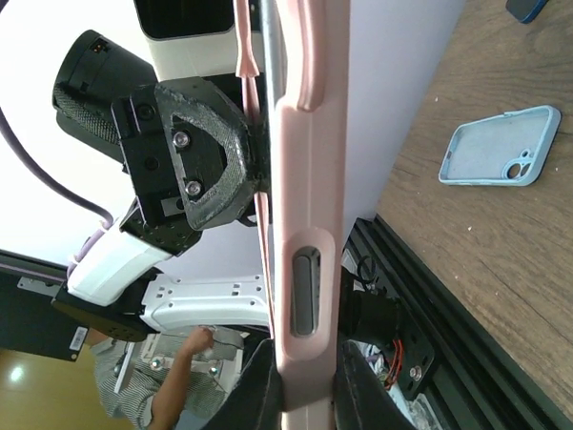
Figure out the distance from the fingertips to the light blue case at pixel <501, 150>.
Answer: 37.5 centimetres
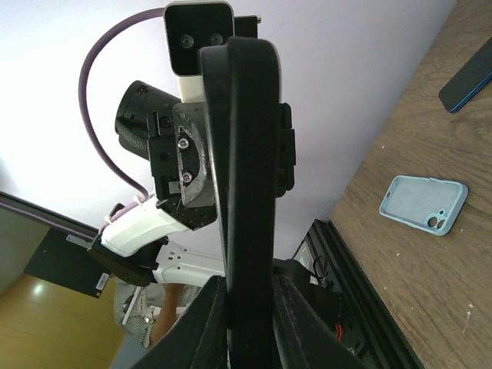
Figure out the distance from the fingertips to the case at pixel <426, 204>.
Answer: 43.8 centimetres
